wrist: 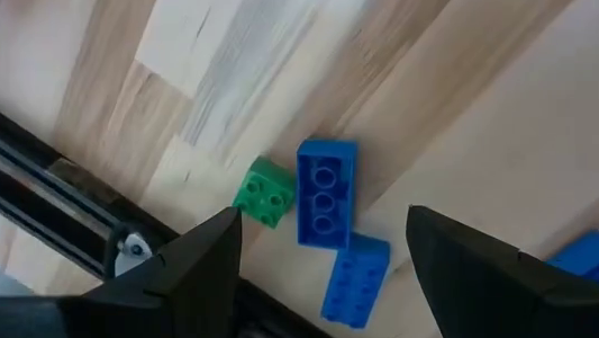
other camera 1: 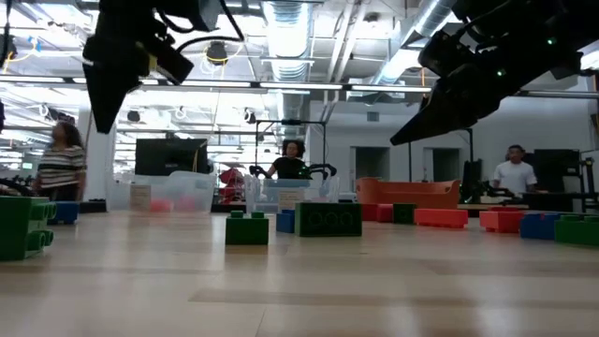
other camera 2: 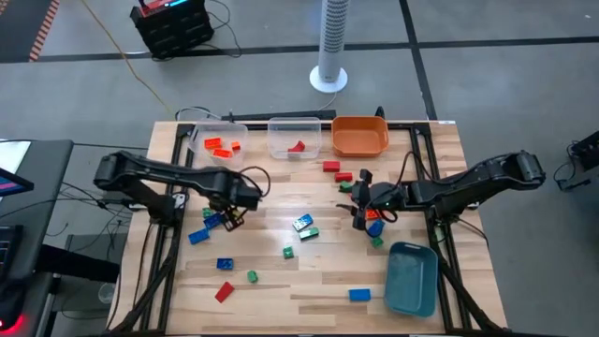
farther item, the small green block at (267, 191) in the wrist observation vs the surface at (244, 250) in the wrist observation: The surface at (244, 250) in the wrist observation.
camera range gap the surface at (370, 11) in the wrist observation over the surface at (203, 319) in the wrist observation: 0.113 metres.
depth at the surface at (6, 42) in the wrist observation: 0.238 metres.
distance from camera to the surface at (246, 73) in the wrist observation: 0.216 metres.
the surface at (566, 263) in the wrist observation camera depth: 0.208 metres.
